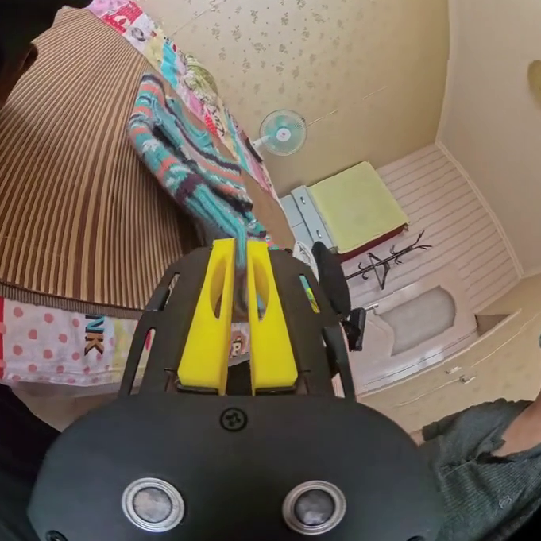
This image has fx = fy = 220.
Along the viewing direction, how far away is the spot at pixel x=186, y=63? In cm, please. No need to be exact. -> 102 centimetres
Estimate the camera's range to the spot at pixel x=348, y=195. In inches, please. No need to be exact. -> 113 inches
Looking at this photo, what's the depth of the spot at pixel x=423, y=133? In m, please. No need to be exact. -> 2.59 metres
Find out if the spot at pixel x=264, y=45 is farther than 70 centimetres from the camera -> yes
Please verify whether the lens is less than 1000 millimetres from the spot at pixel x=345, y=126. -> no
